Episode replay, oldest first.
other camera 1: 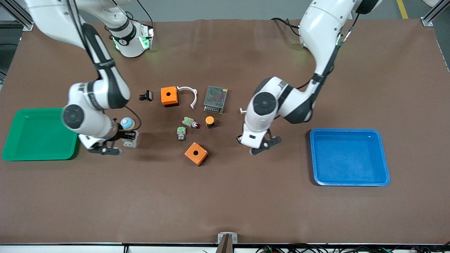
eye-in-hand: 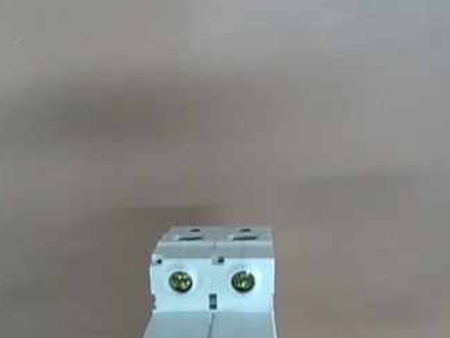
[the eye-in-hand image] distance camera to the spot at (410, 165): 24.8 cm
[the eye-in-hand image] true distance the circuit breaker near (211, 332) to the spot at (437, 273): 16.0 cm
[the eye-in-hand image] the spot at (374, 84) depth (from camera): 24.0 cm
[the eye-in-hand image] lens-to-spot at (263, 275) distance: 15.4 cm
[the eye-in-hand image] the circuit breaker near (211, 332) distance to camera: 14.4 cm
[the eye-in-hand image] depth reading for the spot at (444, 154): 24.6 cm
